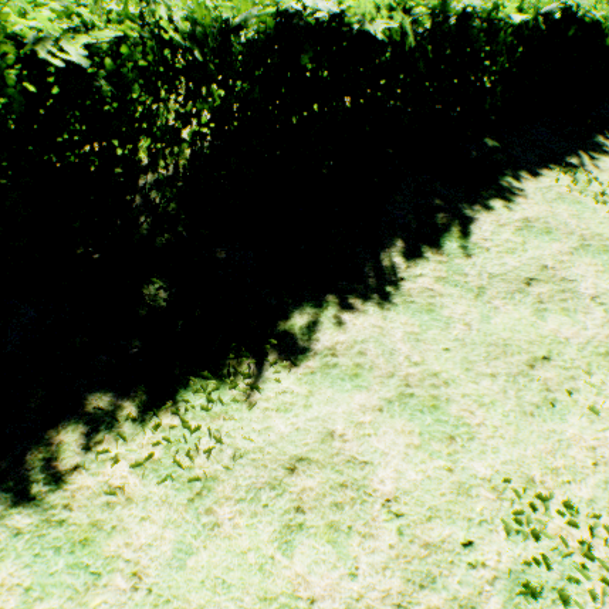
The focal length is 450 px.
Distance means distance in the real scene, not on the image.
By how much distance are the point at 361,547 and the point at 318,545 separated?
0.92 ft

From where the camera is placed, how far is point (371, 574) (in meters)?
3.03

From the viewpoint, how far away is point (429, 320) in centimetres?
514

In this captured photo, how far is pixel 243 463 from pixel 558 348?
3.66 metres

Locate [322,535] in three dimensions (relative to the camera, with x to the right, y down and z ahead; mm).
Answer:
(99, 1554, 3161)

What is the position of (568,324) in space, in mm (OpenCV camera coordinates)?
(2900, 209, 5537)

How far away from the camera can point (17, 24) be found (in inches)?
122

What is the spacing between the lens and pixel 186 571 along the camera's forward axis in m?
2.83

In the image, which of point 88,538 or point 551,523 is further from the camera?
point 551,523

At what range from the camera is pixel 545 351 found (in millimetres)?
5147

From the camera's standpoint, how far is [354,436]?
3.73 metres

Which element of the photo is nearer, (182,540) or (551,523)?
(182,540)

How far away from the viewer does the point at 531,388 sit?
185 inches

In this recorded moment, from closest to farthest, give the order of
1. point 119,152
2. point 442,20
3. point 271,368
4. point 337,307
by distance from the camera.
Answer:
point 271,368
point 337,307
point 119,152
point 442,20

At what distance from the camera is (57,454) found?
3169mm

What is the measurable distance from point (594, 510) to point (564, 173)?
6.41 m

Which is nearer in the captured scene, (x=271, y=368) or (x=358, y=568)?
(x=358, y=568)

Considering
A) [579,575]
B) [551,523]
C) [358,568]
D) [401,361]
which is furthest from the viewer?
[401,361]

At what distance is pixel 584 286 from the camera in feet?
19.6

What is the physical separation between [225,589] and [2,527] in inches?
56.9

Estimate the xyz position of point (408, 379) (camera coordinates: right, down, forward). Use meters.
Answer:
(0.92, 0.69, 4.40)

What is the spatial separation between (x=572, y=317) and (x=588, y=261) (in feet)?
3.77

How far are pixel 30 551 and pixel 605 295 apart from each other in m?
6.34
